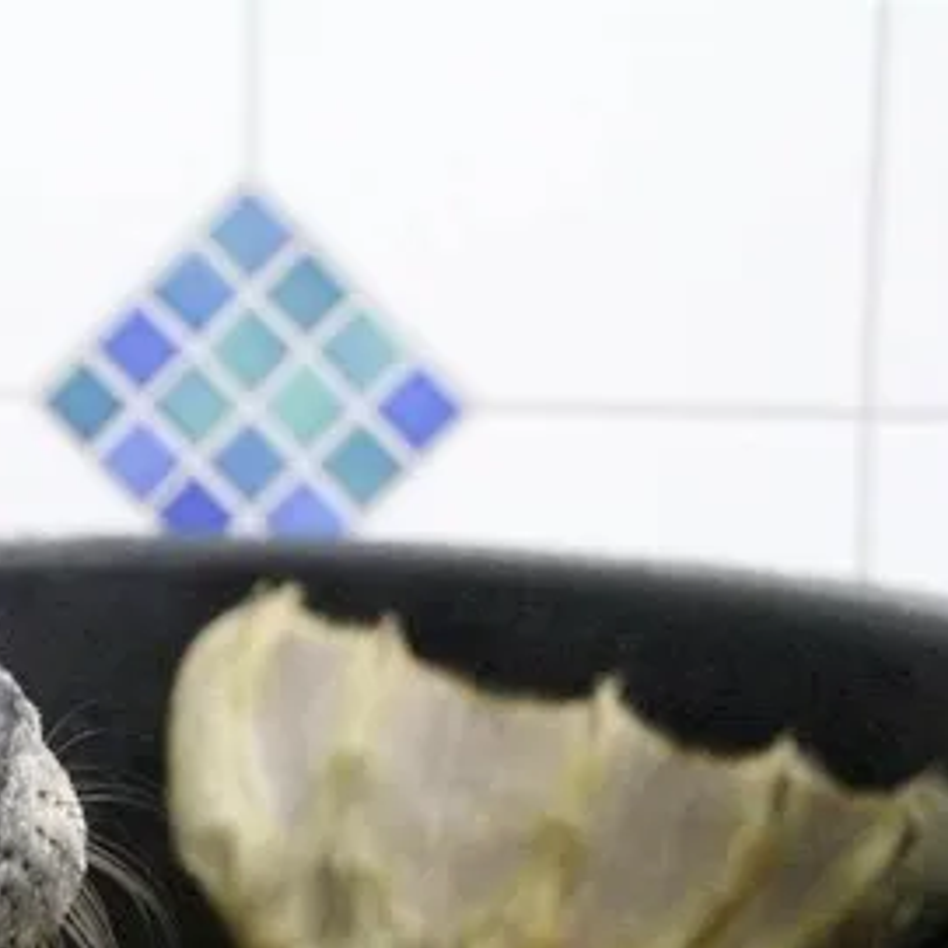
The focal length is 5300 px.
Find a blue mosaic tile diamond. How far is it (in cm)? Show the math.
Position in the image: (253, 386)
Edges: (71, 362), (456, 414)
Size in pixels = sqrt((456 - 71)^2 + (414 - 362)^2) = 388 px
Physical size: about 12.5 cm
Depth = focal length * physical size / size in pixels = 5300 * 12.5 / 388 = 170.7 cm
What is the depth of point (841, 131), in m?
1.654
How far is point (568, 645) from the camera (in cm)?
144.6
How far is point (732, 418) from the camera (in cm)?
168.2
